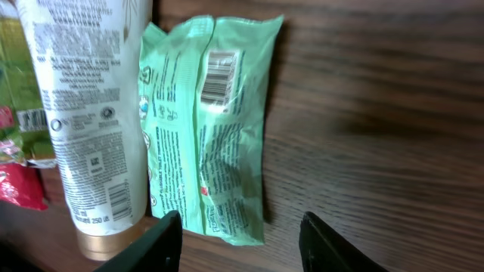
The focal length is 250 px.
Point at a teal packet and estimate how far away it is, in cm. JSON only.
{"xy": [206, 63], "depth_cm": 11.1}
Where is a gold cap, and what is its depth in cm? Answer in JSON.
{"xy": [100, 248], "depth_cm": 16.8}
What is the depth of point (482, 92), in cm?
9.4
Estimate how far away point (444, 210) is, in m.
0.113
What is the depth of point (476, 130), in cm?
9.9
